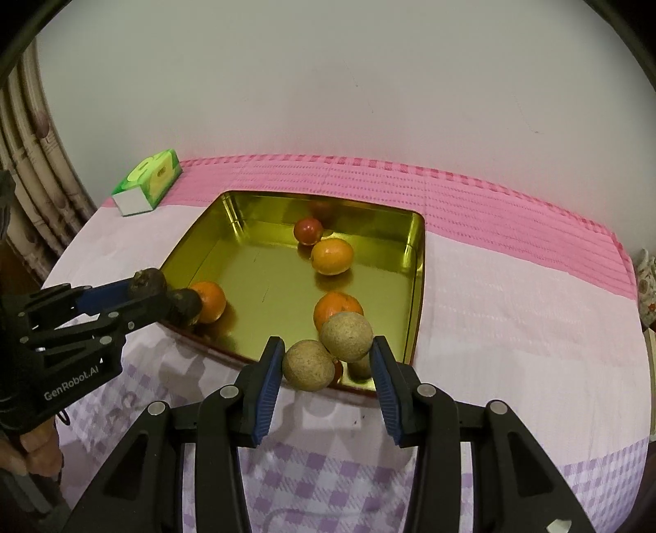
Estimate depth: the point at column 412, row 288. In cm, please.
Its depth is about 23.4 centimetres.
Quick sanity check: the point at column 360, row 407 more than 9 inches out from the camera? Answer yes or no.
No
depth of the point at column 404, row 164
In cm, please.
Close to 36.8 centimetres.
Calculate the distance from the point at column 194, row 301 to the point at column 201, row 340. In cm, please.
Just about 3.4 centimetres.
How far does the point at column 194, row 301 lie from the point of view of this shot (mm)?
Depth: 181 millimetres.
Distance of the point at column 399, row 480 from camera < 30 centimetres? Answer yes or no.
Yes
